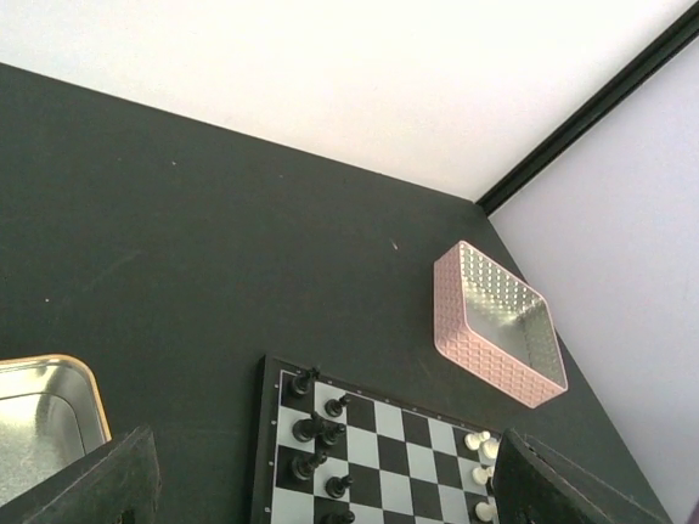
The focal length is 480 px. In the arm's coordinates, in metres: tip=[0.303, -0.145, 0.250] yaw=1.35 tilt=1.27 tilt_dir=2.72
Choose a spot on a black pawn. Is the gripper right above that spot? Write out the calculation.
Black pawn: pixel (336, 485)
Going straight down, the gripper lands: below the picture
Error right in the picture ≈ 0.142 m
Error up in the picture ≈ 0.098 m
Picture right, in the arm's axes = (cos(yaw), sin(yaw)) = (cos(1.35), sin(1.35)) = (0.219, 0.976)
Picture up, in the arm's axes = (-sin(yaw), cos(yaw)) = (-0.976, 0.219)
Move = error right × picture right + error up × picture up = 0.142 × (0.219, 0.976) + 0.098 × (-0.976, 0.219) = (-0.065, 0.160) m
Goal = tip + move = (0.303, -0.145) + (-0.065, 0.160) = (0.238, 0.015) m
Distance to move = √((-0.065)² + 0.160²) = 0.173 m
Lined up (within 0.02 m)? 0.173 ≥ 0.02, so no
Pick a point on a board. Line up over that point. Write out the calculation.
Board: pixel (413, 495)
Going straight down, the gripper lands: below the picture
Error right in the picture ≈ 0.224 m
Error up in the picture ≈ 0.113 m
Picture right, in the arm's axes = (cos(yaw), sin(yaw)) = (cos(1.35), sin(1.35)) = (0.219, 0.976)
Picture up, in the arm's axes = (-sin(yaw), cos(yaw)) = (-0.976, 0.219)
Move = error right × picture right + error up × picture up = 0.224 × (0.219, 0.976) + 0.113 × (-0.976, 0.219) = (-0.061, 0.243) m
Goal = tip + move = (0.303, -0.145) + (-0.061, 0.243) = (0.242, 0.098) m
Distance to move = √((-0.061)² + 0.243²) = 0.251 m
Lined up before moving (within 0.02 m)? 0.251 ≥ 0.02, so no
